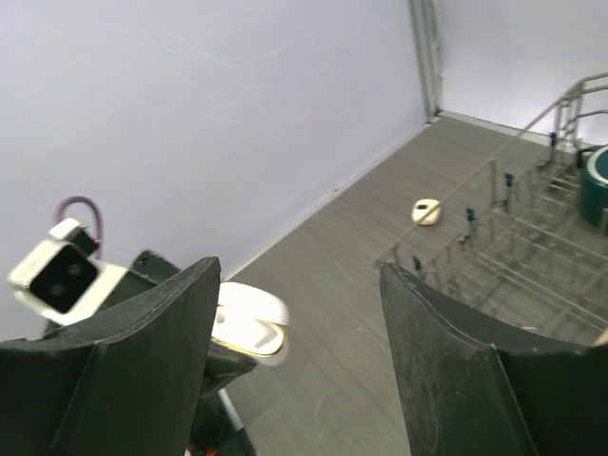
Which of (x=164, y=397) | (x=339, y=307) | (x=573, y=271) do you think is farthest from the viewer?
(x=339, y=307)

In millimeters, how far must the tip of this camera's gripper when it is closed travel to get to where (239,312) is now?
79

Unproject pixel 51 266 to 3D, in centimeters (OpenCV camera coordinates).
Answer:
(-17.2, 2.6, 25.0)

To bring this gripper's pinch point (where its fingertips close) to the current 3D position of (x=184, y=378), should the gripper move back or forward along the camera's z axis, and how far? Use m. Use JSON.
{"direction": "back", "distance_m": 0.041}

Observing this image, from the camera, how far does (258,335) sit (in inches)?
8.35

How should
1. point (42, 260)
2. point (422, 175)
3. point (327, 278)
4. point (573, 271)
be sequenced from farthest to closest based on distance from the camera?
point (422, 175)
point (327, 278)
point (573, 271)
point (42, 260)

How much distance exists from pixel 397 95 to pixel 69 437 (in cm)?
88.1

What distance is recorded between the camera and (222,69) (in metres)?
0.617

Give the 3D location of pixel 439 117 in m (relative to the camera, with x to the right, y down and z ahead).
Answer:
(0.309, -0.255, 0.855)

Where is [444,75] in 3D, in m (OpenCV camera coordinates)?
(0.317, -0.347, 0.843)

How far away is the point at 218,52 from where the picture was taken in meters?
0.601

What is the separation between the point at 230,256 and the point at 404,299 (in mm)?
713

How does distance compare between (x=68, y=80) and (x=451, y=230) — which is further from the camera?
(x=451, y=230)

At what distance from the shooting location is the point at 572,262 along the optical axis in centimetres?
49.4

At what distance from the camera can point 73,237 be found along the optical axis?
0.901ft

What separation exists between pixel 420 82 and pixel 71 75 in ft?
2.278

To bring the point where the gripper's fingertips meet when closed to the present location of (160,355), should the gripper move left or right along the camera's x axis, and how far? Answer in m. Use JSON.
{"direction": "left", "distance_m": 0.033}

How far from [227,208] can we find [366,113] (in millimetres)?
366

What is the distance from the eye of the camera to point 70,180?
573 millimetres

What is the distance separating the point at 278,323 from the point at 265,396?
38.0cm

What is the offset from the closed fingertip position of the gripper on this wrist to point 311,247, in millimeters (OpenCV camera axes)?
(14, 20, 559)

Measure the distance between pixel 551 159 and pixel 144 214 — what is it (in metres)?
0.668

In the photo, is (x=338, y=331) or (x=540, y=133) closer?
(x=338, y=331)

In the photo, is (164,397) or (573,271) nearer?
(164,397)

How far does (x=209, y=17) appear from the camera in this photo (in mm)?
571

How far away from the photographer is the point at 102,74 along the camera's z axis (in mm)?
532

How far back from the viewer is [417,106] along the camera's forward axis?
88.7 cm
